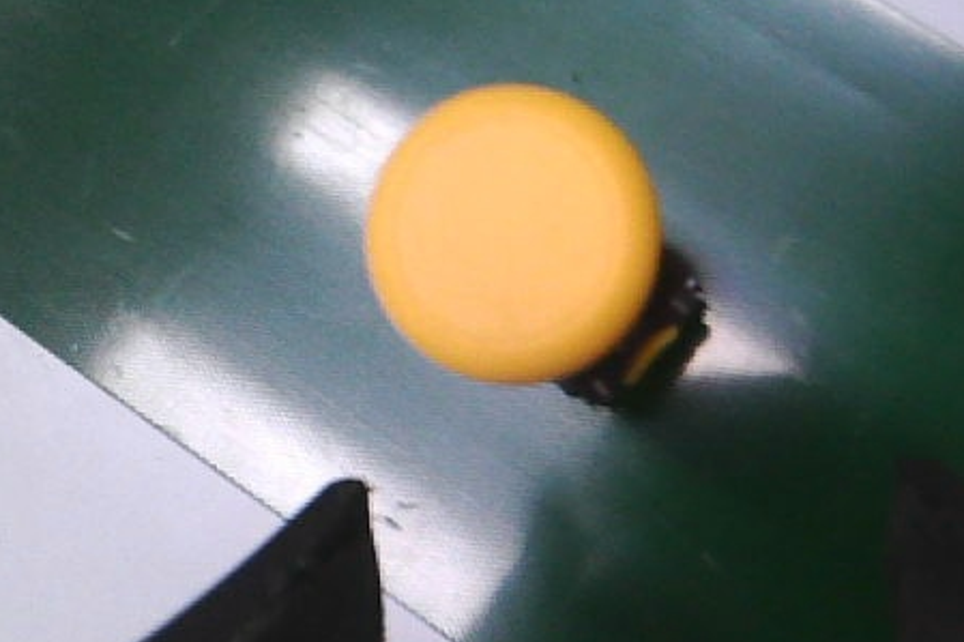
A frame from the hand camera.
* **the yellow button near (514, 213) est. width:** 36 mm
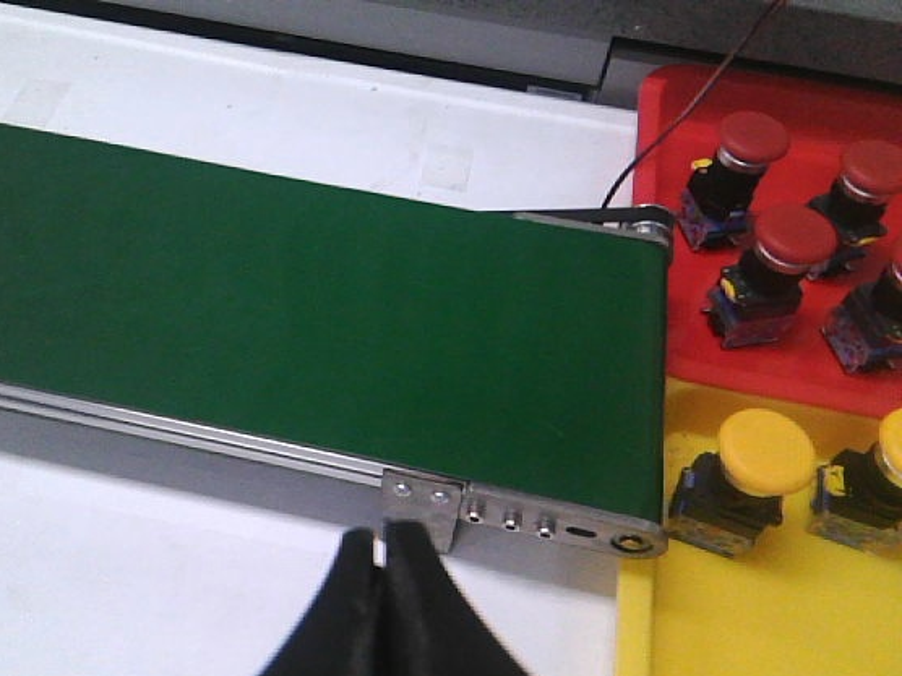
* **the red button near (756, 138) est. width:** 34 mm
